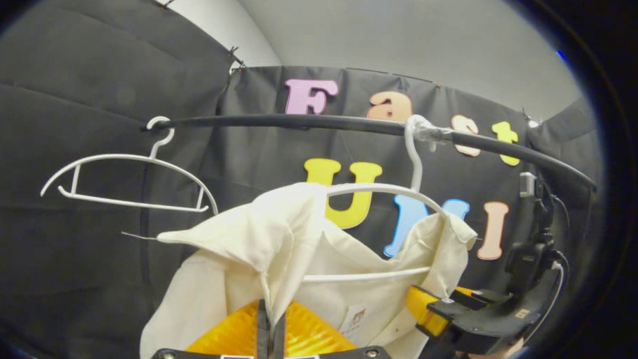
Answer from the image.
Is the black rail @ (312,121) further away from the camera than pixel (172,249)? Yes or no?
no
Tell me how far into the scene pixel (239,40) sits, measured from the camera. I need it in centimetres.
137.5 centimetres
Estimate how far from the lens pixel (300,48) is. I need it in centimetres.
202.0 centimetres
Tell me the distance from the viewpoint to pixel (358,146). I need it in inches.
37.8 inches
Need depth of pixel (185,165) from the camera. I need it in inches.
34.7 inches
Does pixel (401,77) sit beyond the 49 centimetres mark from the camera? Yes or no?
yes
